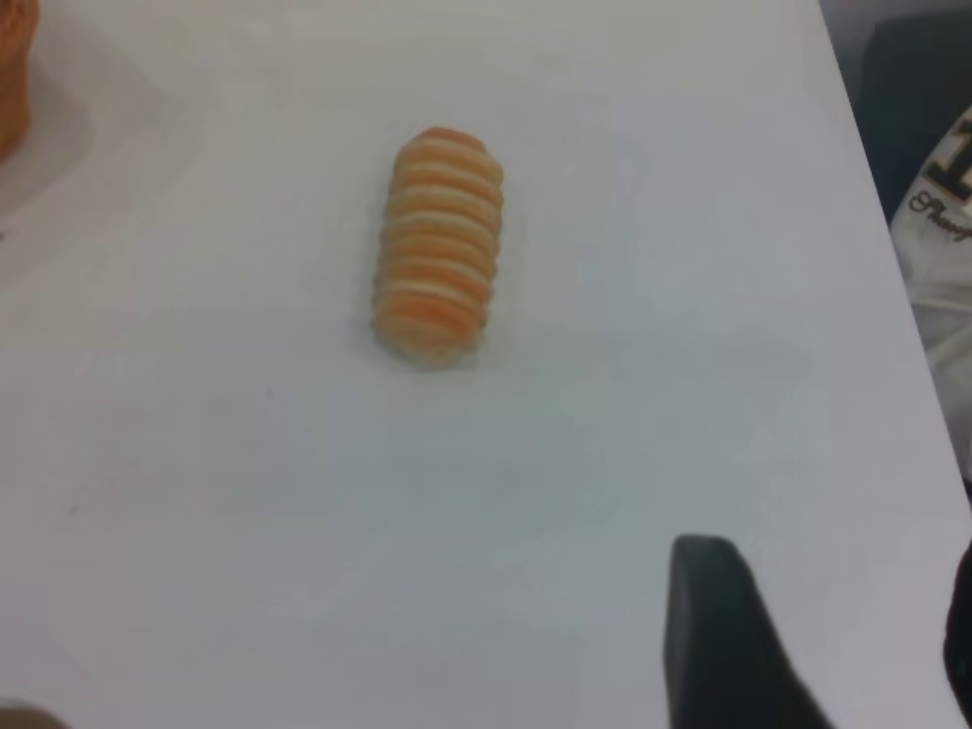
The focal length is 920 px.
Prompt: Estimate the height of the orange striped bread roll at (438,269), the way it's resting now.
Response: About 4.3 cm.

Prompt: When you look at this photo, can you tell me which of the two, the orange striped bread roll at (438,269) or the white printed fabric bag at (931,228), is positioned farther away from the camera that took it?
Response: The white printed fabric bag.

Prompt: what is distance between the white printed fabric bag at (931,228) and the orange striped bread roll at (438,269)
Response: About 38.2 cm.

